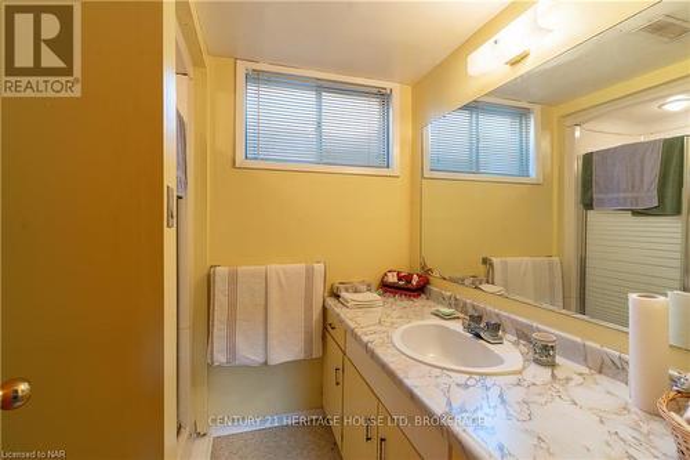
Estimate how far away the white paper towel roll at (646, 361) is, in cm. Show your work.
Edge pixels: (648, 293), (649, 413)
Real size: about 29.9 cm
Apparent size = sqrt((649 - 648)^2 + (413 - 293)^2) = 120 px
Focal length: about 300 px
Distance = focal length * real size / apparent size = 300 * 29.9 / 120 = 74.8 cm
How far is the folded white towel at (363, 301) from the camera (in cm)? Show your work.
Edge pixels: (339, 300), (382, 298)
Real size: about 23.8 cm
Apparent size = sqrt((382 - 339)^2 + (300 - 298)^2) = 43 px
Distance = focal length * real size / apparent size = 300 * 23.8 / 43 = 166.0 cm
